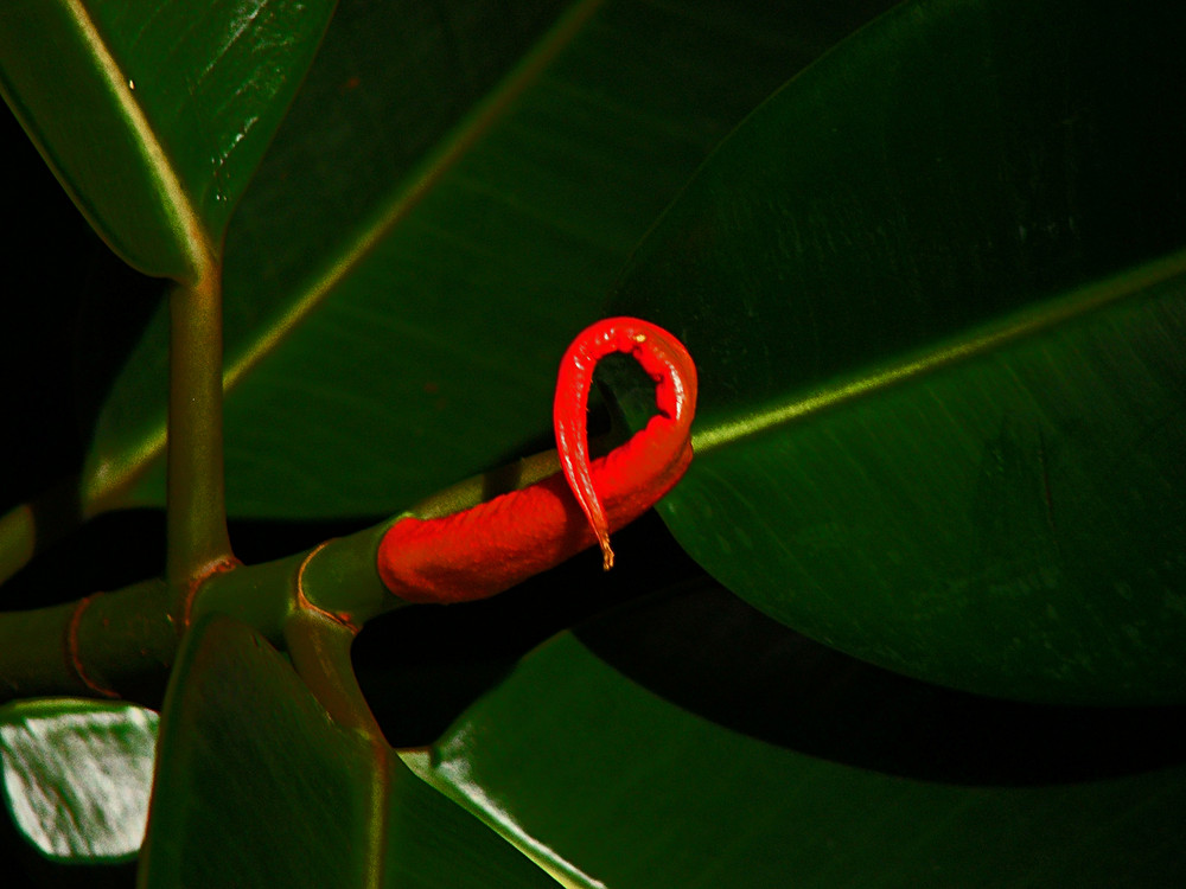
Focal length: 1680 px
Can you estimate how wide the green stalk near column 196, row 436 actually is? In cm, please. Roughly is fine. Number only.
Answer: 1
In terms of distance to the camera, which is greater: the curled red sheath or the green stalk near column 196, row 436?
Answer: green stalk
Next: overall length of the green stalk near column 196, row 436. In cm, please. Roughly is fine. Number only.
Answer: 6
